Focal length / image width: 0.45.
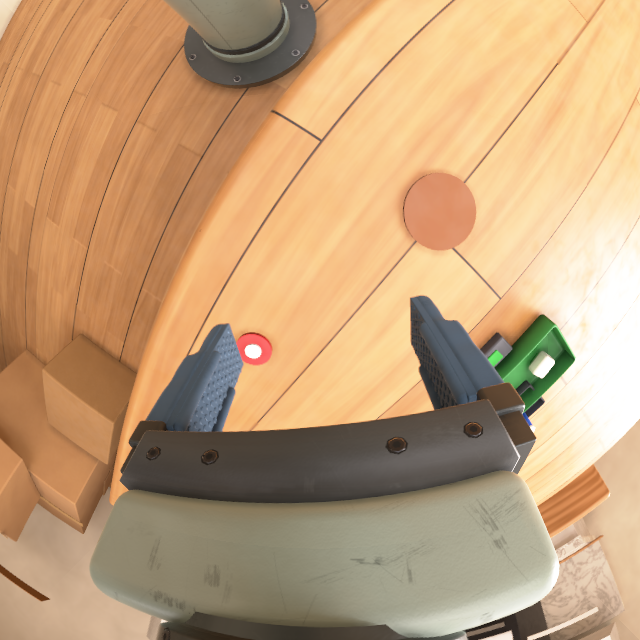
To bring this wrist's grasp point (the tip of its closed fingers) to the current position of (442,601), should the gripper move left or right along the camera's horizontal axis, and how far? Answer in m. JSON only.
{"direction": "right", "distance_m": 0.018}

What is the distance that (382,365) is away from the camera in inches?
14.41

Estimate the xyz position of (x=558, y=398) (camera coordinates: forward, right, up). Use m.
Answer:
(0.409, 0.453, -0.149)

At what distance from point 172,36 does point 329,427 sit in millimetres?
1373

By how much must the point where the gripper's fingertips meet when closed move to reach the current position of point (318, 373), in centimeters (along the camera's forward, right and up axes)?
(21.9, -0.3, -6.2)

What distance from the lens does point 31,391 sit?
119.0 centimetres

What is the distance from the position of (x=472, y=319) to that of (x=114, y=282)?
140.4 centimetres

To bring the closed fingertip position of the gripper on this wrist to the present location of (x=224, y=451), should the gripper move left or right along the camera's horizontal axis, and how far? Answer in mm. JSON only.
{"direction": "left", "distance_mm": 23}

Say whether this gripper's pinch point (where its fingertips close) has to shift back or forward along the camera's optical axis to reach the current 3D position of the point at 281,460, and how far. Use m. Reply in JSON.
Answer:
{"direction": "back", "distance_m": 0.095}

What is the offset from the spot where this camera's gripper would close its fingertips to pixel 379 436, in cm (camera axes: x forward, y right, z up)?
(-9.4, 1.2, -1.9)

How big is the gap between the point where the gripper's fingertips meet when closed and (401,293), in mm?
193

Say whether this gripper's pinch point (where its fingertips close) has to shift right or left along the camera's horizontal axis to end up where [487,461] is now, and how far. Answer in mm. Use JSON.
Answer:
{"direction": "right", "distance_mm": 33}

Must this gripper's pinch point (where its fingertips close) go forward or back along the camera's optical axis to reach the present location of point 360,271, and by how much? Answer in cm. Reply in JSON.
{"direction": "forward", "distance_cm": 15.5}

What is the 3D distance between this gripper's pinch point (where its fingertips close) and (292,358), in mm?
216

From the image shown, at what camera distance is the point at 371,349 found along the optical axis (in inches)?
13.96

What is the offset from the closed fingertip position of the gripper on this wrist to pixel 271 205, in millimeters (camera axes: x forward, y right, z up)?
(122, -50, 123)

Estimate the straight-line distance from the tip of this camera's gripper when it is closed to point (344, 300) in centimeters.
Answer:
17.5

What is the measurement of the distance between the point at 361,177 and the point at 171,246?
40.40 inches

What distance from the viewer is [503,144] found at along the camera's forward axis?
23.2 centimetres

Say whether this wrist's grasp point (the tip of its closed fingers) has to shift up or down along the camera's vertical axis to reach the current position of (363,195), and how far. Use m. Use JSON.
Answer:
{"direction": "up", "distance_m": 0.131}
